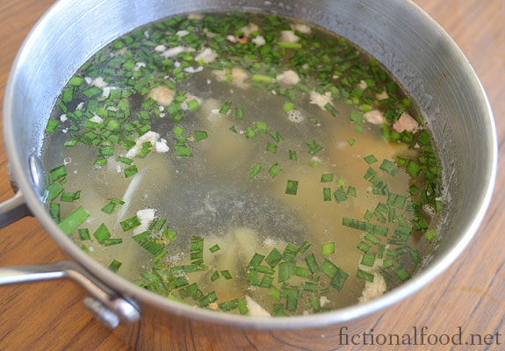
What depth would a depth sensor at the camera report for the chopped chive piece at (74,220)? (in millimeters)
288 mm
What depth does the camera see the soup in pot at? (in millimeters)
312 mm
Work out how far the point at (8,242) is from the camera's viewpoint. (in millimeters)
297 mm
